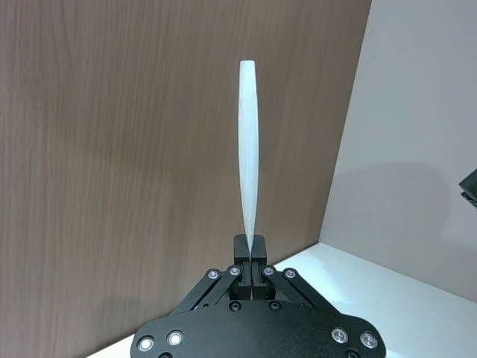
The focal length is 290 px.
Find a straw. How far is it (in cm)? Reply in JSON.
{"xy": [247, 149], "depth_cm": 16.7}
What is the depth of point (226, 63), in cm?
42.3
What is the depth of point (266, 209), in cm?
60.6
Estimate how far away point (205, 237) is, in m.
0.473
